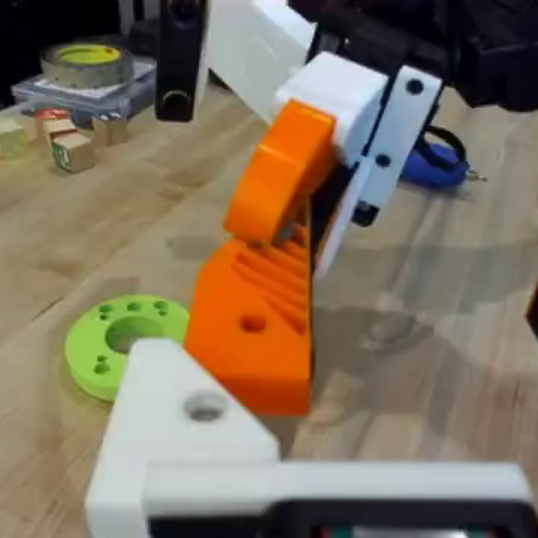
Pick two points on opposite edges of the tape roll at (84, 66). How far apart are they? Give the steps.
Actual size ≈ 10.8 cm
Edge pixels: (42, 65), (132, 65)
Apparent size = 132 - 42 = 90 px
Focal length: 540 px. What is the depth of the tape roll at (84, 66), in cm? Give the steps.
Depth = focal length · actual size / apparent size = 540 · 10.8 / 90 = 64.8 cm
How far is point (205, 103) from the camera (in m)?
0.760
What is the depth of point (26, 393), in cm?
34.8
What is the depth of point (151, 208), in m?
0.536
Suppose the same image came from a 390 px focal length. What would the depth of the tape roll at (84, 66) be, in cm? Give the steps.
Depth = focal length · actual size / apparent size = 390 · 10.8 / 90 = 46.8 cm
